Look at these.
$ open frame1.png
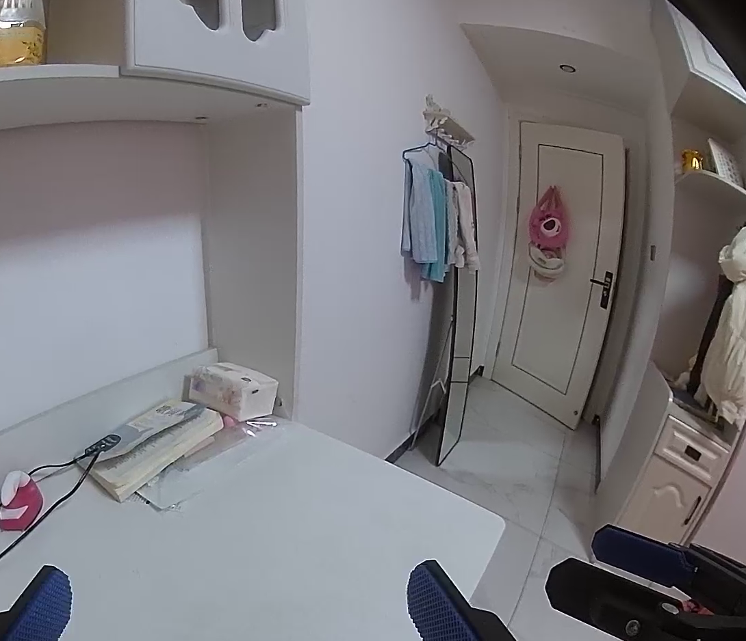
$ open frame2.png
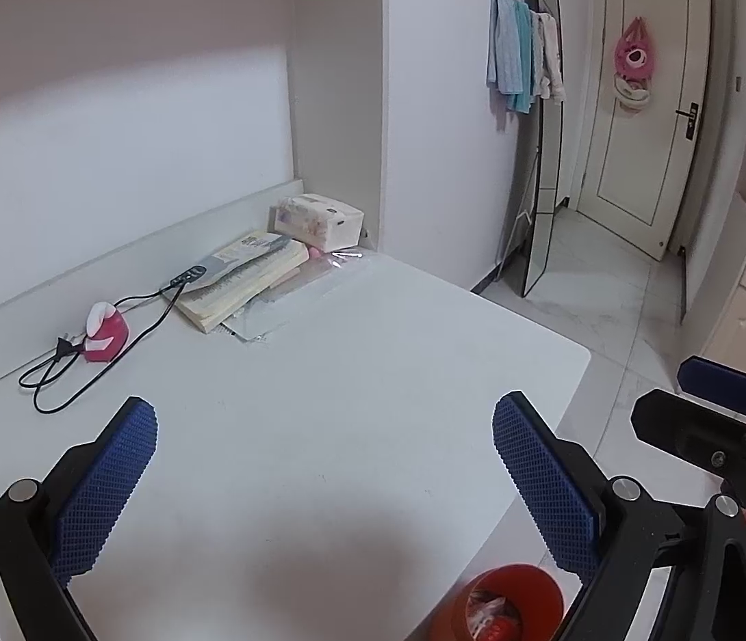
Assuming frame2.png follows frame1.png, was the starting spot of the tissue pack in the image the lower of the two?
yes
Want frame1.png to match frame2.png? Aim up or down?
down
